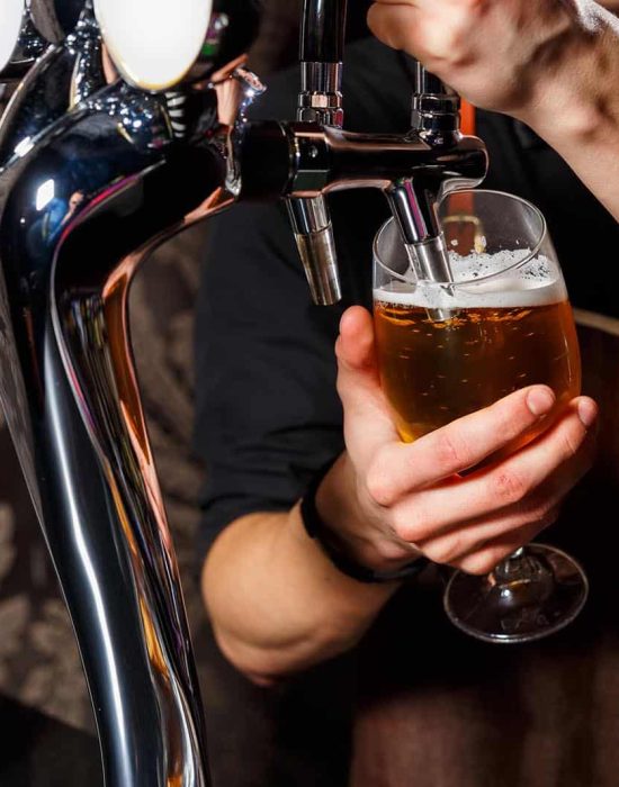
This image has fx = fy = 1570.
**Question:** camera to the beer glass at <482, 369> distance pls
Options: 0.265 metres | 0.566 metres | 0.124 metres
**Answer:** 0.566 metres

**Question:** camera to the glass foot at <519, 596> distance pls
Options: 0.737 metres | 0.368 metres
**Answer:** 0.737 metres

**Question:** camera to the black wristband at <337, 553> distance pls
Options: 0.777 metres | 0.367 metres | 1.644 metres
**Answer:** 0.777 metres

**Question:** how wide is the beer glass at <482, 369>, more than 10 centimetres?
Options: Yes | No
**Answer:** No

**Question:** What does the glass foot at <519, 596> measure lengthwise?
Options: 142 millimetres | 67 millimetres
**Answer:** 67 millimetres

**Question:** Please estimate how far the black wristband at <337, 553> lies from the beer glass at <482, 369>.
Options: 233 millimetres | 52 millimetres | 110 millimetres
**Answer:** 233 millimetres

